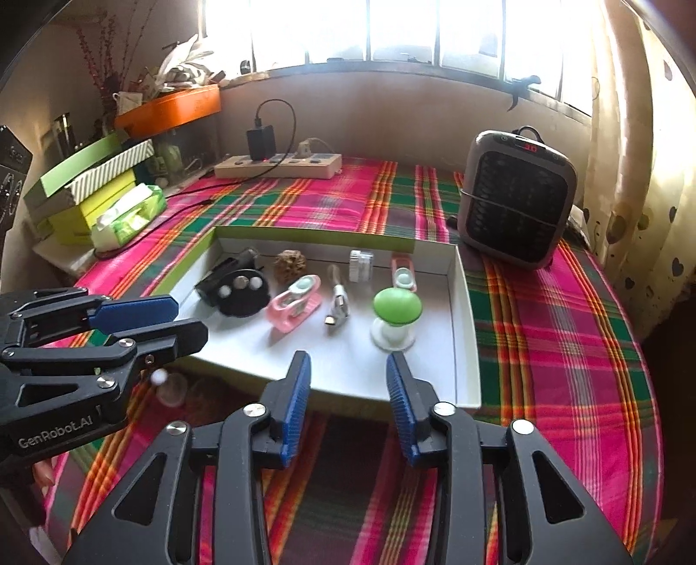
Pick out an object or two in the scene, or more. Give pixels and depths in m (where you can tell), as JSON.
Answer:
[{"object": "grey heater", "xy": [518, 200], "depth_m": 0.206}, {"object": "pink clip", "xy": [296, 302], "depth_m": 0.191}, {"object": "tissue pack", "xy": [128, 217], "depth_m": 0.304}, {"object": "clear disc", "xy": [160, 378]}, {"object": "green-topped knob", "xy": [396, 315], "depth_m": 0.168}, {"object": "power strip", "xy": [282, 169], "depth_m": 0.429}]

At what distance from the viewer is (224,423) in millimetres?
70

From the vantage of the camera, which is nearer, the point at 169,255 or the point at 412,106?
the point at 169,255

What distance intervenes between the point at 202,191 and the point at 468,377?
0.503m

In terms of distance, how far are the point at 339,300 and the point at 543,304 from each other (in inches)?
7.88

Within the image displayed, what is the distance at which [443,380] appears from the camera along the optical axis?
0.541 ft

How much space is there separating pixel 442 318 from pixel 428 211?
0.621 ft

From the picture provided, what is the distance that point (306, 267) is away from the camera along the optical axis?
250mm

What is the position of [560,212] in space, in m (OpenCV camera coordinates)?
(0.202, -0.074, 0.184)

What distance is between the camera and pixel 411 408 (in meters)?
0.080

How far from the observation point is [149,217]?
34.0 cm

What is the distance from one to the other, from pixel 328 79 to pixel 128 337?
1.926ft

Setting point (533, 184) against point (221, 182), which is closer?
point (533, 184)

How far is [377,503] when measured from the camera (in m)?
0.112

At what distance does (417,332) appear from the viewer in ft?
0.639

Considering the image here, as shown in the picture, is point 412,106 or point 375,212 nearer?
point 375,212

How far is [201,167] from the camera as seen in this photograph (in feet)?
1.776

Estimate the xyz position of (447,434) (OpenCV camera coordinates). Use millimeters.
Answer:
(31, 43, 68)
